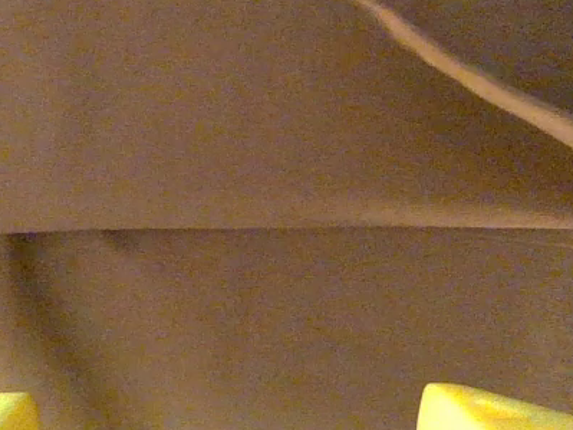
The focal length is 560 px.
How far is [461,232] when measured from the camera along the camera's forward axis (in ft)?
0.66

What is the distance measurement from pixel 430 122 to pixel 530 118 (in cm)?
3.1

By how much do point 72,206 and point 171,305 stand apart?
0.06m

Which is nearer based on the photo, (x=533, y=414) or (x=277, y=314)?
(x=533, y=414)

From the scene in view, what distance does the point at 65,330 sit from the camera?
0.21 metres

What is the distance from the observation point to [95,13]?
20.2cm

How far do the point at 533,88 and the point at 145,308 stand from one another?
0.16 m

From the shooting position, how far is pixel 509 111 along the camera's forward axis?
0.19 meters

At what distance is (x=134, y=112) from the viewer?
0.662 ft

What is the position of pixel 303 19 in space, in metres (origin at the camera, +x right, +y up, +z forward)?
(0.006, 0.071, 0.205)

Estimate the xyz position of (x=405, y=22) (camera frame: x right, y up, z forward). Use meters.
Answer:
(0.041, 0.068, 0.201)

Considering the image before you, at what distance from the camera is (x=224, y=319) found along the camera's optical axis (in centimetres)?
21.7

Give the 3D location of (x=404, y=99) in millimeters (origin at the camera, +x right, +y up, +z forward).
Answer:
(40, 40, 200)

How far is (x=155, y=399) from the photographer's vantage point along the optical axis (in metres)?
0.21

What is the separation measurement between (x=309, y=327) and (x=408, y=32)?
0.11 metres

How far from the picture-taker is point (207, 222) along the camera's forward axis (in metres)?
0.20

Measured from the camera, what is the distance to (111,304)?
0.707 ft

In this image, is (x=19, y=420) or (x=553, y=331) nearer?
(x=19, y=420)

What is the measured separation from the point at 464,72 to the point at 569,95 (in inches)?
1.36

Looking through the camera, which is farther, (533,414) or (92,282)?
(92,282)

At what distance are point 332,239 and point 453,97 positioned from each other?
0.211 feet
